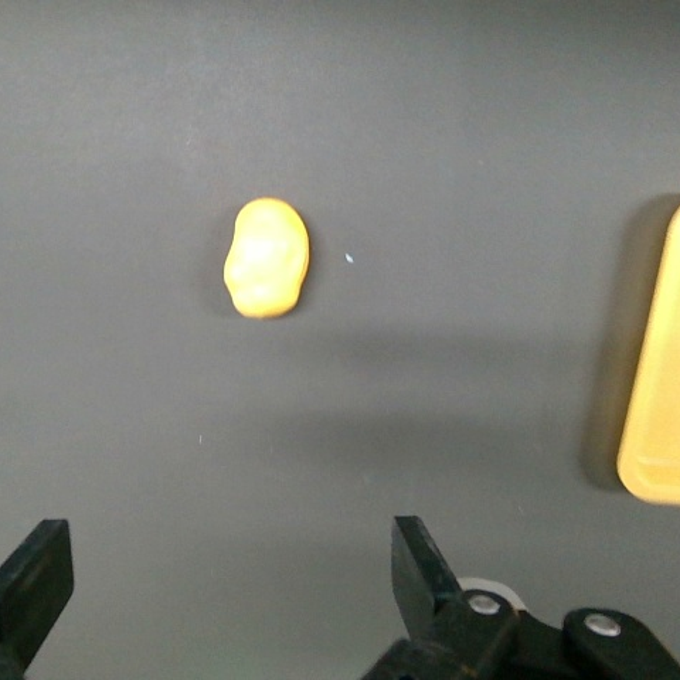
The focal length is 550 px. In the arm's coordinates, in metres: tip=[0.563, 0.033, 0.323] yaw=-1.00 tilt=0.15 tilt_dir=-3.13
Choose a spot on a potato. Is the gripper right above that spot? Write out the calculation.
Potato: pixel (267, 257)
Spot straight below the gripper: (286, 335)
Gap right in the picture: about -0.011 m
Gap up in the picture: about 0.072 m
Picture right, in the arm's axes = (cos(yaw), sin(yaw)) = (cos(-1.00), sin(-1.00)) = (0.540, -0.841)
Picture up, in the arm's axes = (-sin(yaw), cos(yaw)) = (0.841, 0.540)
Move = gap right * picture right + gap up * picture up = -0.011 * (0.540, -0.841) + 0.072 * (0.841, 0.540) = (0.055, 0.048) m
Goal = tip + move = (0.563, 0.033) + (0.055, 0.048) = (0.618, 0.081) m
Distance to move = sqrt(0.055^2 + 0.048^2) = 0.073 m
Lined up (within 0.02 m)? 0.073 >= 0.02, so no
